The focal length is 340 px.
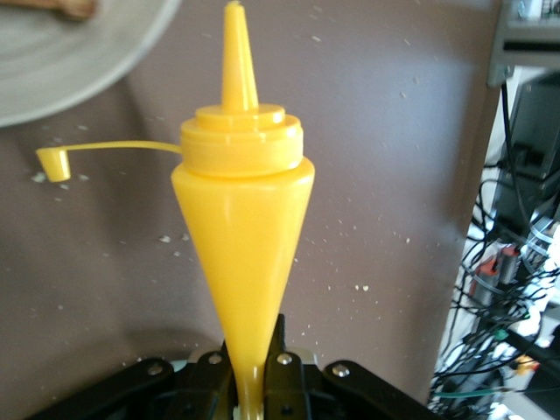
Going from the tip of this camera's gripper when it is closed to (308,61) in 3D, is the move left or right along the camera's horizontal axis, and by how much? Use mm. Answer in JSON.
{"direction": "right", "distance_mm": 29}

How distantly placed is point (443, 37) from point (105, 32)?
282 millimetres

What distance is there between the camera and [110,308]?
8.43 inches

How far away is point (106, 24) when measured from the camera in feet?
0.48

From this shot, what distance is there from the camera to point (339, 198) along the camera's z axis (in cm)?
30.2

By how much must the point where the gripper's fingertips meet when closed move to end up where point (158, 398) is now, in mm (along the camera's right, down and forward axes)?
(-28, -1, -59)

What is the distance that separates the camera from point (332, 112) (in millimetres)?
260

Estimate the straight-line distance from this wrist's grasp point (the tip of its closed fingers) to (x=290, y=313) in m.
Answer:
0.17

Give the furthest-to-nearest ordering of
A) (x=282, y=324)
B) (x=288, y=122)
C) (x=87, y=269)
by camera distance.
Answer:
(x=87, y=269) → (x=282, y=324) → (x=288, y=122)

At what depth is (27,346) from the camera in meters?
0.19

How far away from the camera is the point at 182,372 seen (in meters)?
0.12

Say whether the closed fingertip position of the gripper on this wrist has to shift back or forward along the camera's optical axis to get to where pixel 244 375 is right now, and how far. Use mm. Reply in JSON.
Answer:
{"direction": "back", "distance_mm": 46}

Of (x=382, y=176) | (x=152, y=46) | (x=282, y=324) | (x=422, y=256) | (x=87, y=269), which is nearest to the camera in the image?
(x=282, y=324)

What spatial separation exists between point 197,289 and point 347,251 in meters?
0.16

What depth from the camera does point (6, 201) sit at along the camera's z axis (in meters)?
0.16

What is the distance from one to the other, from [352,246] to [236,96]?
266 mm

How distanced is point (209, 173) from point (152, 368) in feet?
0.22

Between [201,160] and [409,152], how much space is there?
28.9cm

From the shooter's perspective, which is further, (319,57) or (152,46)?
(319,57)

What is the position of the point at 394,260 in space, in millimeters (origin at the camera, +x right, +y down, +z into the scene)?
(133, 58, 403)

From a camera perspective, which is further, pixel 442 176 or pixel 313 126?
pixel 442 176

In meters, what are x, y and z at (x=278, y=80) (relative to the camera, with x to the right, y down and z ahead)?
(-0.002, -0.087, 0.224)

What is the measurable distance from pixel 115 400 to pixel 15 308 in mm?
131

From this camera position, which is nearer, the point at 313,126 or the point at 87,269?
the point at 87,269

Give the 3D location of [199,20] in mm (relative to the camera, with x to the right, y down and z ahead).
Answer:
(-45, -104, 182)

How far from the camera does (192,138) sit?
0.312 ft

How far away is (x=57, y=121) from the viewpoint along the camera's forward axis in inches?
6.41
